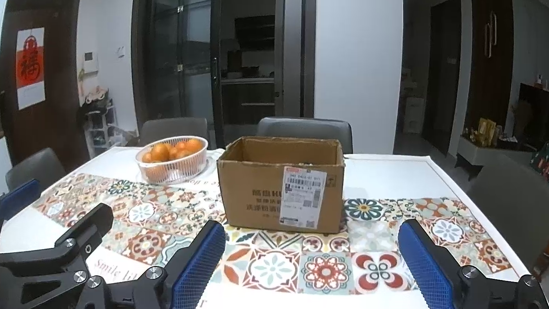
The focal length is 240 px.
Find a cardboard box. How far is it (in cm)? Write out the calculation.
Pixel: (273, 180)
Opposite edges: (219, 182), (342, 187)
Size in pixels = √((342 - 219)² + (187 - 182)²) = 123 px
True size ≈ 22.6 cm
Distance = focal length × true size / size in pixels = 240 × 22.6 / 123 = 44.1 cm
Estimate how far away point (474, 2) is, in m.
1.782
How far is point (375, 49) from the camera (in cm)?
144.5
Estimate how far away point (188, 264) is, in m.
0.079
